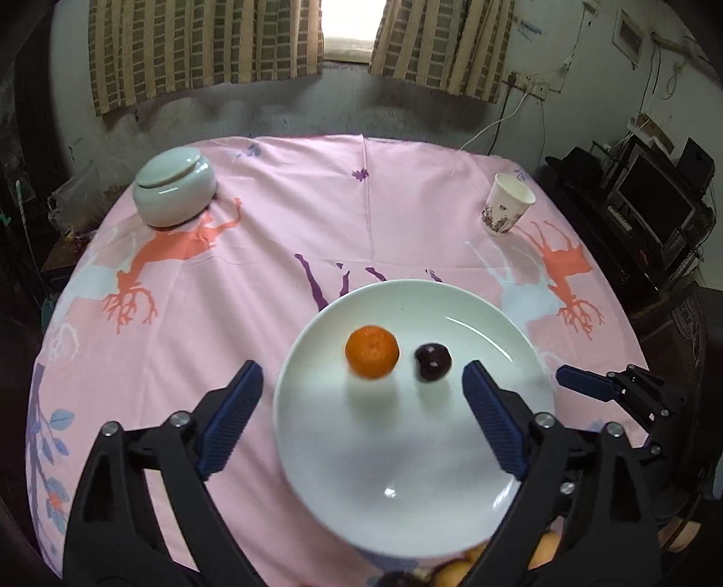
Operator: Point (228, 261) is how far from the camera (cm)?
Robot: around 30.3 cm
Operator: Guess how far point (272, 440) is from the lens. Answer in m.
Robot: around 0.199 m
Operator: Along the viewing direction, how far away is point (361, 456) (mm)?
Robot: around 197 mm
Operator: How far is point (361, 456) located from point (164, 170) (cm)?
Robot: around 41.5 cm
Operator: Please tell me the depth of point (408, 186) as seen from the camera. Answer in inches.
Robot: around 17.4 in
